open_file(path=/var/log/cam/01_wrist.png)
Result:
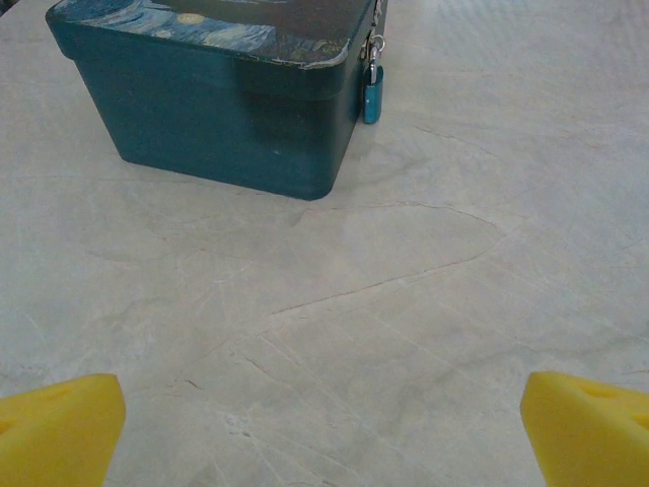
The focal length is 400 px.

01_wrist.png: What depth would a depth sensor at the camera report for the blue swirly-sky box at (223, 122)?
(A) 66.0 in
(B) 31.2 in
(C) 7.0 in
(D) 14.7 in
(C)

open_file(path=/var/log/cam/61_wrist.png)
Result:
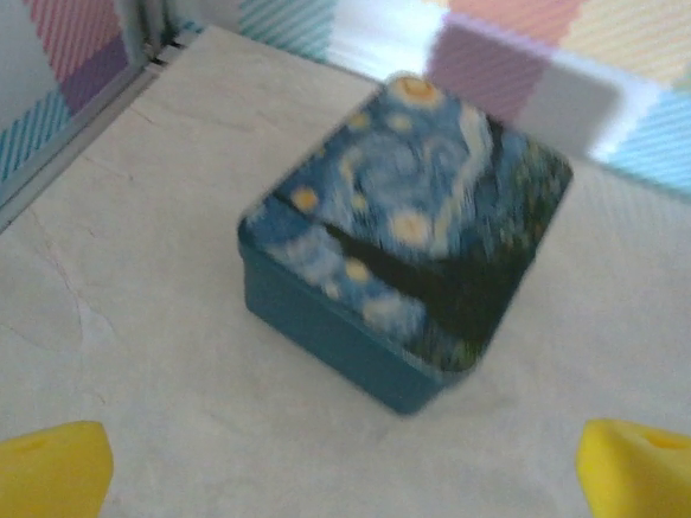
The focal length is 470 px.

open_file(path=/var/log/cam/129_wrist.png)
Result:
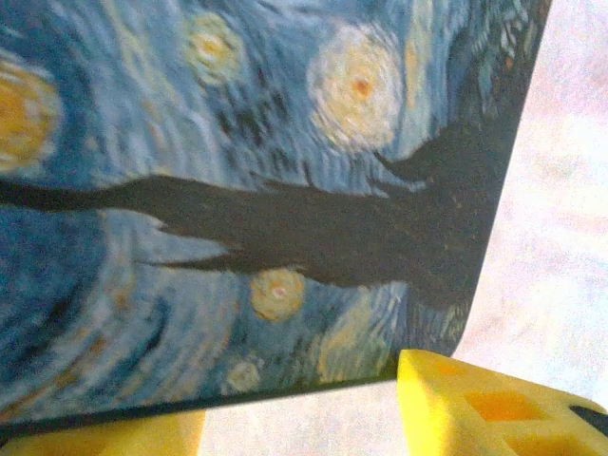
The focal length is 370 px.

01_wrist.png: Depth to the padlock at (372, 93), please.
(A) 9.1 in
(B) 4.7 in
(A)

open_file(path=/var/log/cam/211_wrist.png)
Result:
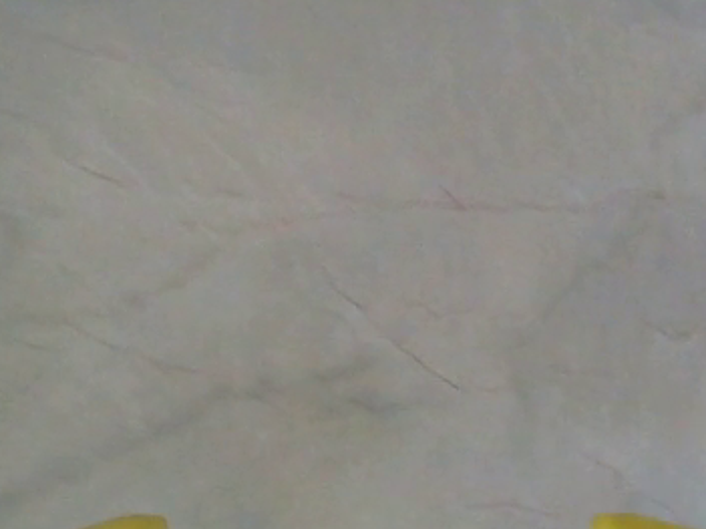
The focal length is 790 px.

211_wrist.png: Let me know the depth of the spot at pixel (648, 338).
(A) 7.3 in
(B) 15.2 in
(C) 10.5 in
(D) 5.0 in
(C)

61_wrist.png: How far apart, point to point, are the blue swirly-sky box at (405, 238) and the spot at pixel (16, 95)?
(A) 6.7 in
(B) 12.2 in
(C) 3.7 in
(B)

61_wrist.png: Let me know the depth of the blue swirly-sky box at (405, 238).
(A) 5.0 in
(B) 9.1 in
(B)

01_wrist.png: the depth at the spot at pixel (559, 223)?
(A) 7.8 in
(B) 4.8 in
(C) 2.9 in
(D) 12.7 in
(A)

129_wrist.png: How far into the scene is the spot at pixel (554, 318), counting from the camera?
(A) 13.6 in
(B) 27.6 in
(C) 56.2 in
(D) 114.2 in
(A)

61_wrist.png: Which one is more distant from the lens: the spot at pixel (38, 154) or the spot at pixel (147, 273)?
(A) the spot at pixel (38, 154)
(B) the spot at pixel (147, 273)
(A)

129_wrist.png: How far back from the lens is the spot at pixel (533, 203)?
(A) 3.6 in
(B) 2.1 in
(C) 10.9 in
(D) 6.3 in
(C)

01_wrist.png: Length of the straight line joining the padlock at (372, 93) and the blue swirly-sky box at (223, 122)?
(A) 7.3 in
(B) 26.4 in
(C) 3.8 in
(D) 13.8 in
(C)

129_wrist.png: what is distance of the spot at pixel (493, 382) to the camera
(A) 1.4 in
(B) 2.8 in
(B)

